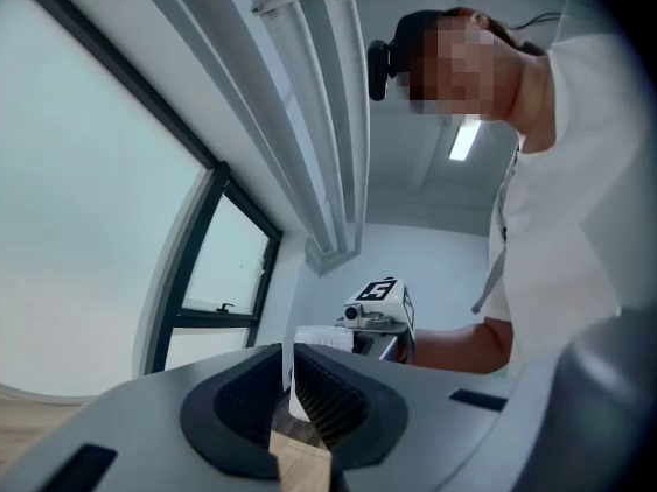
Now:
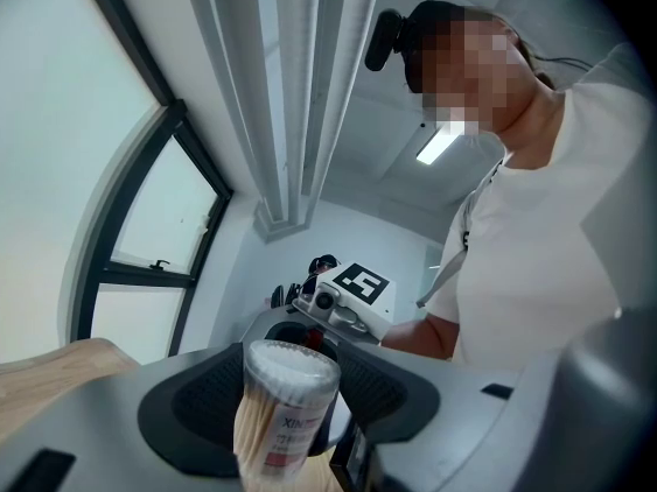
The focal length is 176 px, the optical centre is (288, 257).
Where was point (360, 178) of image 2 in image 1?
[399, 193]
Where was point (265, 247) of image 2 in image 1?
[320, 280]
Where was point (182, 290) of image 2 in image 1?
[246, 330]
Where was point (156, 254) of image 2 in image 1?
[222, 299]
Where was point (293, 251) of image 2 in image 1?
[348, 278]
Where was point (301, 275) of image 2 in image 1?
hidden
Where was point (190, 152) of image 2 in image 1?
[240, 204]
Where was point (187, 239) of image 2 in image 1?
[247, 282]
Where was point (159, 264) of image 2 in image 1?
[224, 307]
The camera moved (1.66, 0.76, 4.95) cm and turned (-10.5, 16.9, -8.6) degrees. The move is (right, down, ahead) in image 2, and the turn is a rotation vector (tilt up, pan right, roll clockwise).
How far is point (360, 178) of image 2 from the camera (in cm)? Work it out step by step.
Same point in image 1: (399, 193)
Lens distortion: too large to triangulate
Depth by eye ≈ 270.2 cm
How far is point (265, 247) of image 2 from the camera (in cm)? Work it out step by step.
Same point in image 1: (320, 280)
Lens distortion: small
With the camera's turn undone = (320, 280) rotated by (10.5, -16.9, 8.6) degrees = (266, 248)
Parallax in x = 266 − 265 = 1 px, too small to triangulate
Depth by eye ≈ 248.3 cm
